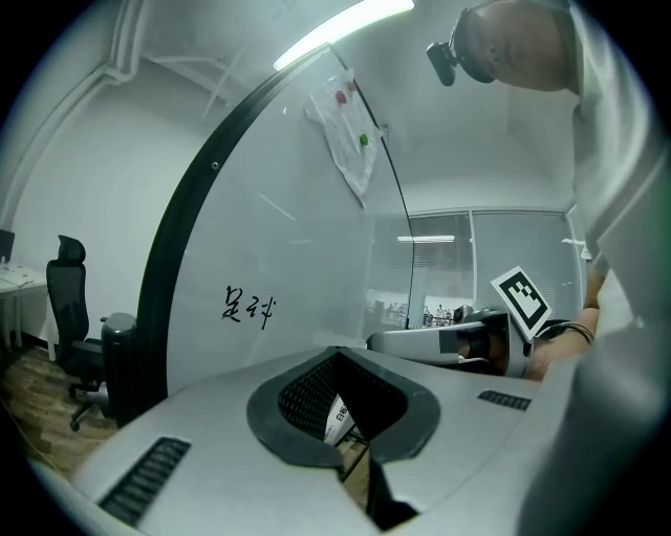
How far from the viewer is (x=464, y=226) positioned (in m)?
1.462

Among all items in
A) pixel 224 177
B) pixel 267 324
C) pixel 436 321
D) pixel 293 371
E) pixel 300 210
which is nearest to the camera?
pixel 293 371

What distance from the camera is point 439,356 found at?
10.2 centimetres

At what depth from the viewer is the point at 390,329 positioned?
1.921 ft

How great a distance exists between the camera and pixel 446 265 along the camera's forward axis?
1.522 m

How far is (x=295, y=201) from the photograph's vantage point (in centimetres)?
15.5

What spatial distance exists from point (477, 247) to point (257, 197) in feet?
6.622

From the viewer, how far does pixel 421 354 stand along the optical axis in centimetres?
11.0

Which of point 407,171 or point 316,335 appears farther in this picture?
point 407,171

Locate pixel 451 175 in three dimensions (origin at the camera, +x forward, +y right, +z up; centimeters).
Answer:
(162.8, 153.8, 124.5)

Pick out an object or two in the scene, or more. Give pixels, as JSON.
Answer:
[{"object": "office chair", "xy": [72, 314]}]

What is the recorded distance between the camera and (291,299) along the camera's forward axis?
15.9 centimetres

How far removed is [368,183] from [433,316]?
167.6cm

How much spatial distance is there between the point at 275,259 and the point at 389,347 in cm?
13.1

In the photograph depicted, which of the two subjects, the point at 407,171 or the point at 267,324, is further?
the point at 407,171

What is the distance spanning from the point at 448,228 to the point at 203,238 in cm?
209.5

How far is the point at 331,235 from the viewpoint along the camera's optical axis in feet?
0.702

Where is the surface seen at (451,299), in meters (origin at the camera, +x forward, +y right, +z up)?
(1.415, 1.213, -0.321)
